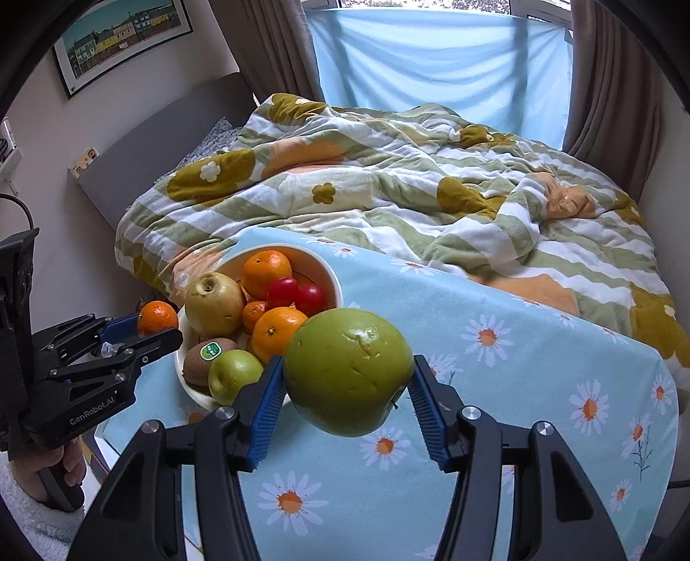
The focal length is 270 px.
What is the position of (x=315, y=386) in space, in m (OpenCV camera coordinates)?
(-0.011, 0.033, 0.091)

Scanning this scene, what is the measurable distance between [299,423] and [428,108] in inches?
48.57

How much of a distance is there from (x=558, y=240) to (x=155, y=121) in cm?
161.0

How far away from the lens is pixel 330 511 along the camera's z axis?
0.17 meters

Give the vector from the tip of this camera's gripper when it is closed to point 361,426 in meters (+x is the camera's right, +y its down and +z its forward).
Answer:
(0.005, 0.014, -0.036)

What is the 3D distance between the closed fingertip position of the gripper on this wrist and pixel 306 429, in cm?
12.9

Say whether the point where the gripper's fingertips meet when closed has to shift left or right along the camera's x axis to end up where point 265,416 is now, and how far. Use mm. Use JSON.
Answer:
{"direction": "left", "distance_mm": 29}

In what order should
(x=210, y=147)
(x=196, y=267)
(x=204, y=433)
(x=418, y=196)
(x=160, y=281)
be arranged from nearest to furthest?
(x=204, y=433) → (x=418, y=196) → (x=196, y=267) → (x=160, y=281) → (x=210, y=147)

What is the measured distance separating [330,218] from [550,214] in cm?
59.7

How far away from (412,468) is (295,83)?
5.234 ft

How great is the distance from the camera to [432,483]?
0.560 feet

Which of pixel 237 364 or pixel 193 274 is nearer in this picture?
pixel 237 364

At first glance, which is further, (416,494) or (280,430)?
(280,430)

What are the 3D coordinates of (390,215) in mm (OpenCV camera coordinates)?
(106, -189, 605)

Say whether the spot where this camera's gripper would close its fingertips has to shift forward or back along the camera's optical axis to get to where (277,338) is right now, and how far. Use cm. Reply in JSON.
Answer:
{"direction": "forward", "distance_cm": 8.4}

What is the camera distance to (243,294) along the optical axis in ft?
0.91

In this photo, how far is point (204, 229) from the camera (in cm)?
71.3

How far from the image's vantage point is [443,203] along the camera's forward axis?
584 millimetres

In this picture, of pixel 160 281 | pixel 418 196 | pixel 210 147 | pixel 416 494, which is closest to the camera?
pixel 416 494

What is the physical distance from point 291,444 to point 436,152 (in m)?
0.93

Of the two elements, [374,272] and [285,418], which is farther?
[374,272]

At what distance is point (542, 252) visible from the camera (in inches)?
19.42

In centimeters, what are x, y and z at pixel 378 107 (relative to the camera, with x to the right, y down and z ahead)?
(18.2, -103.7, 119.4)

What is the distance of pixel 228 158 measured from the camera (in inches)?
29.26

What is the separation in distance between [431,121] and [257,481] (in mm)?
1158

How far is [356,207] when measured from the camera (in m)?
0.66

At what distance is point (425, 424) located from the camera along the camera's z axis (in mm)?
86
